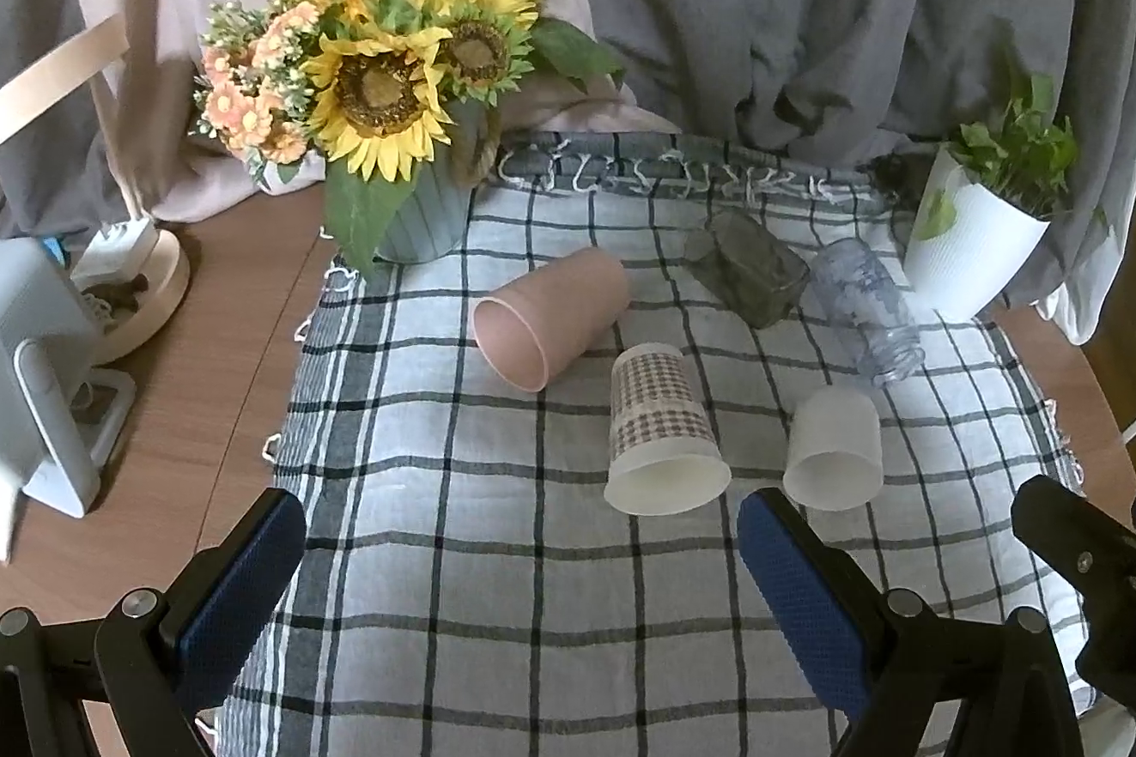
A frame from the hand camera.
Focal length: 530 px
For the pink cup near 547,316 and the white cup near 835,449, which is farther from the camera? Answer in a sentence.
In terms of distance to the camera, between the pink cup near 547,316 and the white cup near 835,449 the larger belongs to the pink cup.
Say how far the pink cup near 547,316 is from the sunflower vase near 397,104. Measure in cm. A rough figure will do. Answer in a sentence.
Going straight from the pink cup near 547,316 to the sunflower vase near 397,104 covers 17 cm.
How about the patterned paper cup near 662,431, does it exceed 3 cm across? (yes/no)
Yes
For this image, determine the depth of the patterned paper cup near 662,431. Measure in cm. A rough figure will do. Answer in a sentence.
Looking through the camera, the patterned paper cup near 662,431 is about 28 cm away.
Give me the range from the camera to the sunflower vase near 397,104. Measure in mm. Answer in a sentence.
The sunflower vase near 397,104 appears at a camera distance of 286 mm.
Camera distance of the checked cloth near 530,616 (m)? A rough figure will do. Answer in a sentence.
In camera coordinates, the checked cloth near 530,616 has a depth of 0.28 m.
